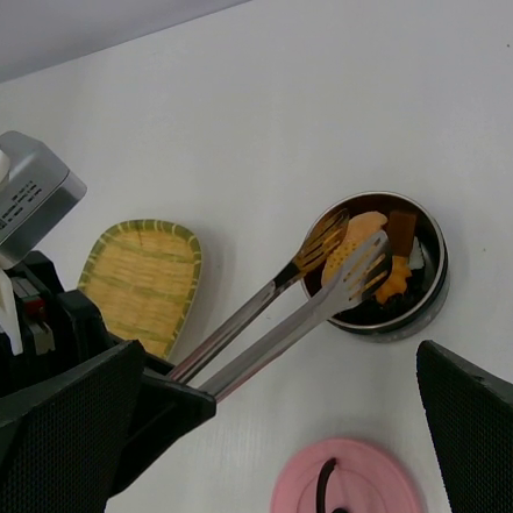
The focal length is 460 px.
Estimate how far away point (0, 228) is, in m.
0.152
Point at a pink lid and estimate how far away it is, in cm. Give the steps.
Location: (371, 485)
Opposite edges: (272, 498), (419, 498)
Size in pixels = 419 - 272 = 147 px
Physical size ≈ 12.0 cm
Distance from the camera = focal length * physical size / size in pixels = 460 * 12.0 / 147 = 37.6 cm
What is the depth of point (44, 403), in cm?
9.1
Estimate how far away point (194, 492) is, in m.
0.429
